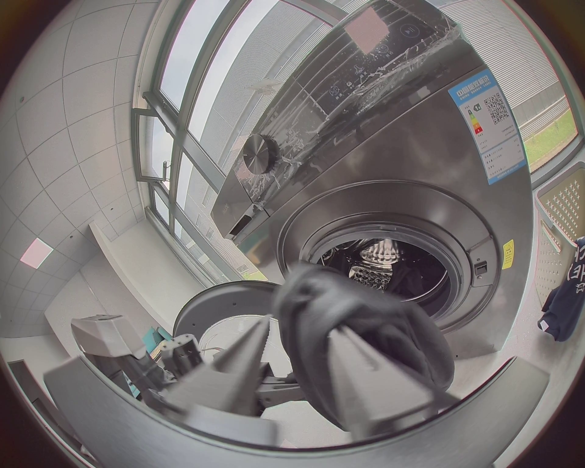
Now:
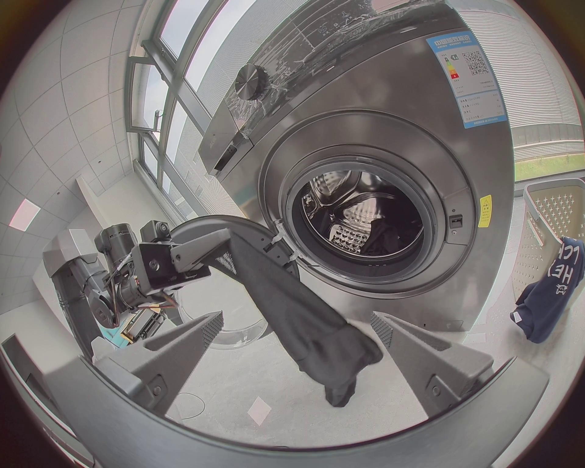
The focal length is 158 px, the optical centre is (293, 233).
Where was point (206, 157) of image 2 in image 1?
[219, 221]
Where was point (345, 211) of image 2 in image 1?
[362, 252]
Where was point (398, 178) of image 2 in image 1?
[421, 240]
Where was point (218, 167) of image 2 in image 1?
[233, 232]
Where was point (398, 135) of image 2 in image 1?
[418, 200]
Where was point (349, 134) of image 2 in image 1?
[368, 204]
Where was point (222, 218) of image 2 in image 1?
[243, 284]
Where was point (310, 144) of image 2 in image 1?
[327, 214]
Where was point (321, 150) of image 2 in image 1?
[340, 219]
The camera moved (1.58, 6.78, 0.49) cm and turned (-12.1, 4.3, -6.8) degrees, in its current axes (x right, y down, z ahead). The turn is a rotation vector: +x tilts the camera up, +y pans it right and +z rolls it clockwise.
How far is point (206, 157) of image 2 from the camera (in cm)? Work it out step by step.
Match in image 1: (219, 221)
Lens distortion: too large to triangulate
Estimated depth ≈ 36.9 cm
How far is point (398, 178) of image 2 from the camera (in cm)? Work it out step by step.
Match in image 1: (421, 240)
Lens distortion: too large to triangulate
Estimated depth ≈ 19.2 cm
